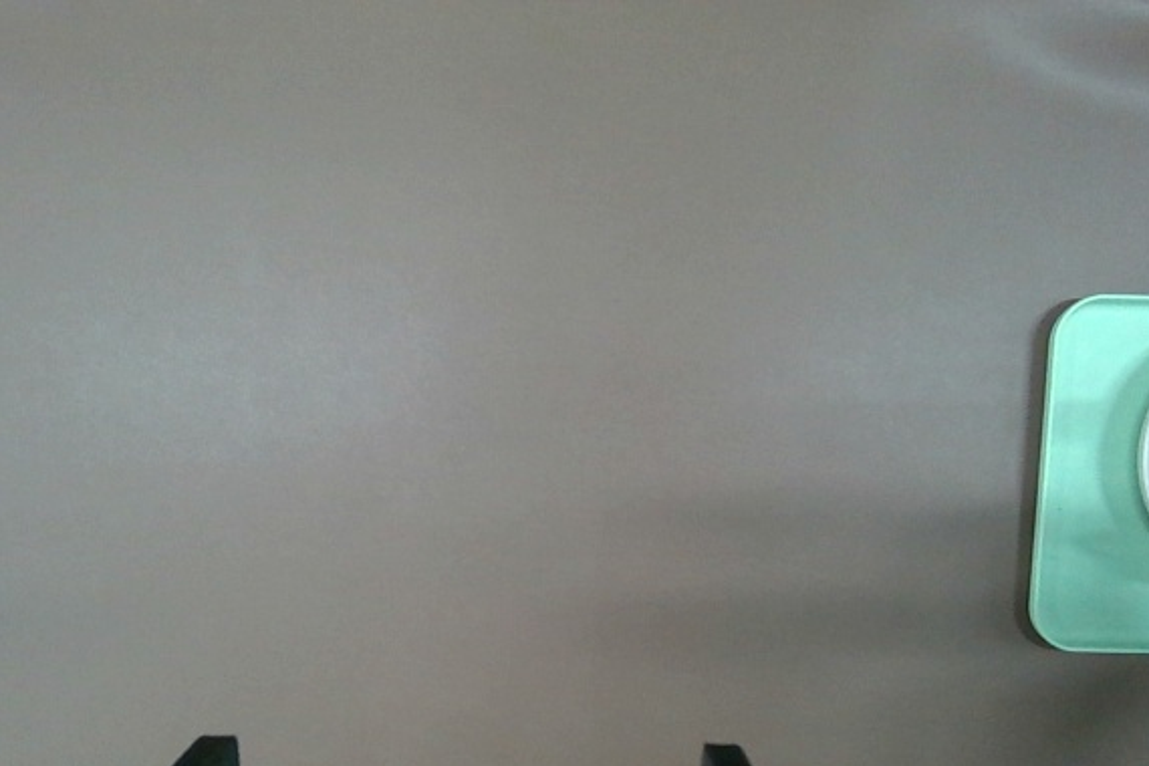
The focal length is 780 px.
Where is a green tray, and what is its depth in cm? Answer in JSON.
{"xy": [1093, 563], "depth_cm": 58.7}
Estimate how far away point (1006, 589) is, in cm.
59.1
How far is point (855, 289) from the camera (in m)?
0.57
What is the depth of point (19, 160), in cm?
56.5
